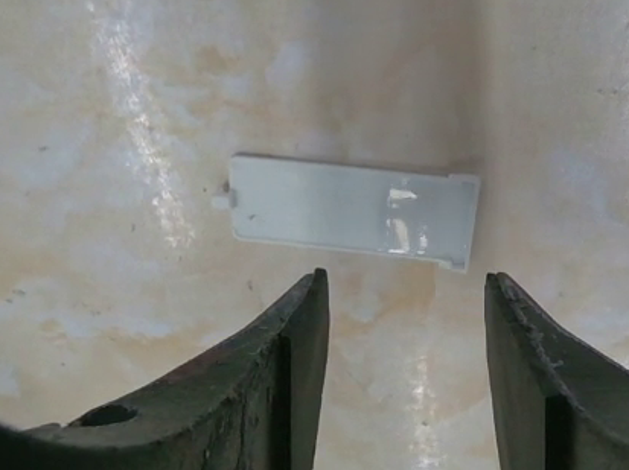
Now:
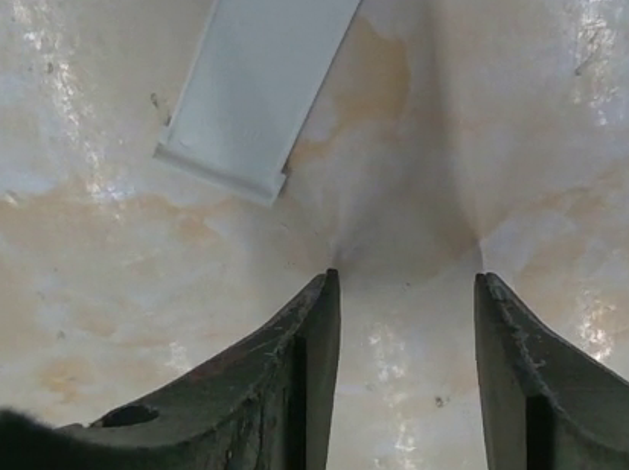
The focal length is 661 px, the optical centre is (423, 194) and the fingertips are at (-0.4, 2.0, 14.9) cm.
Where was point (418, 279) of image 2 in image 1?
[431, 420]
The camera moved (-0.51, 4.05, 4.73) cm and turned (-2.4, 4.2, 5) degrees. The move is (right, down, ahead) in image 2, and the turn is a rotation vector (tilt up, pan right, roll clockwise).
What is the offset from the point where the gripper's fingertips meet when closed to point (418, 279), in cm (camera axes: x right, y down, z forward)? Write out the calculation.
In image 1: (431, 420)
Lens distortion: small
With the camera's turn undone = (431, 420) rotated by (2.4, -4.2, -5) degrees = (401, 390)
Shift in y = 390 - 279 = 111 px
Pixels from centre = 390 - 194 = 196 px
Depth = (focal length * move down - pixels from centre * move ahead) / shift = (661 * 4.05 - 196 * 4.73) / 111 = (2677.05 - 927.08) / 111 = 1749.97 / 111 = 15.8 cm
Right of the camera = (x - centre x) * depth / focal length = (418 - 423) * 15.8 / 661 = -0.1 cm
Down from the camera = (y - centre y) * depth / focal length = (279 - 194) * 15.8 / 661 = 2.0 cm
Offset = (right, down, depth) - fingertips = (-0.1, 2.0, 15.8) - (-0.4, 2.0, 14.9) = (0.3, 0.0, 0.9) cm
Between the fingers? maybe
